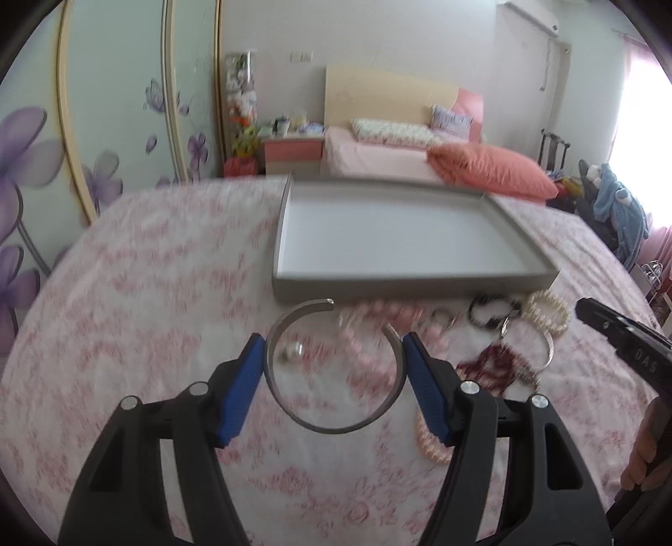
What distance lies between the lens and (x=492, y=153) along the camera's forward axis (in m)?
1.078

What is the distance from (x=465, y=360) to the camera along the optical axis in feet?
0.597

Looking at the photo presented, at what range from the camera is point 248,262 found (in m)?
0.252

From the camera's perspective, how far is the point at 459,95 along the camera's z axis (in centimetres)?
170.2

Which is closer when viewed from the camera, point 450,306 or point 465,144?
point 450,306

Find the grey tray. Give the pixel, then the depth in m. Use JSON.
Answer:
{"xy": [366, 290], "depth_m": 0.207}

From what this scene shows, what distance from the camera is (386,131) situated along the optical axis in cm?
161.7

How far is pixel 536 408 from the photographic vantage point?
52 millimetres

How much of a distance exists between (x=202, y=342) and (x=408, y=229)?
26.1cm

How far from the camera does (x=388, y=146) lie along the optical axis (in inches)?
63.38

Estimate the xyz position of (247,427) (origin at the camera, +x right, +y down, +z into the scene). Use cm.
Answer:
(-5.6, 9.9, 13.8)

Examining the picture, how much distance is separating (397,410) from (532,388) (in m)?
0.129

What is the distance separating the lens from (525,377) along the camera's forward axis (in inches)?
6.50

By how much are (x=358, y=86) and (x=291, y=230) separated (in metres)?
2.006

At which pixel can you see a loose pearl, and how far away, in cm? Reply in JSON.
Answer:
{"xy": [294, 351], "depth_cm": 18.0}

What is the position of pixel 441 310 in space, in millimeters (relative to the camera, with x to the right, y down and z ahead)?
(97, 33, 220)

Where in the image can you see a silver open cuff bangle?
(336,426)

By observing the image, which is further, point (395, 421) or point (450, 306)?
point (450, 306)

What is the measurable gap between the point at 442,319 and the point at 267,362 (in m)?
0.163

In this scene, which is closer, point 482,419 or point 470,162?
point 482,419
